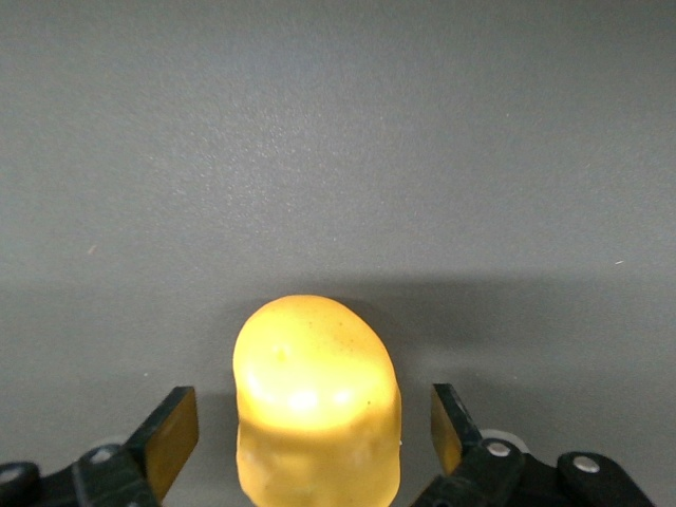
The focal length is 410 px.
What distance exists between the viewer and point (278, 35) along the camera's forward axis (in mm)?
179

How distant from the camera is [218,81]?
18.1 centimetres

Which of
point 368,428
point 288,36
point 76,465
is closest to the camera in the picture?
point 76,465

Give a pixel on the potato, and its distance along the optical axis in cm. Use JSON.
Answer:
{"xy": [315, 392], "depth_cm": 13.9}

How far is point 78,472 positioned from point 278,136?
0.456 ft

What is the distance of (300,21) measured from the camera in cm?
17.8

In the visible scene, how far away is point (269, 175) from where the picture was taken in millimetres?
182

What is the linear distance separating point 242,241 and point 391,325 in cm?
7.7

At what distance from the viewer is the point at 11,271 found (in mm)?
187

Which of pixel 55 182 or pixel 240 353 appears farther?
pixel 55 182

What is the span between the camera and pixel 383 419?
5.69 inches

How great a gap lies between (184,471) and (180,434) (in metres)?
0.073

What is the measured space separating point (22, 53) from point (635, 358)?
307mm

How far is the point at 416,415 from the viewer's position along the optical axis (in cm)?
18.7

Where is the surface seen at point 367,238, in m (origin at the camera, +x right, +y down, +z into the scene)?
(0.011, -0.009, 0.183)

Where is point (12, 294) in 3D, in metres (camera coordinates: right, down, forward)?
(-0.152, 0.017, 0.188)

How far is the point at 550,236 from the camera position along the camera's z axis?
18.1 cm

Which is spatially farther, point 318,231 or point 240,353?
point 318,231
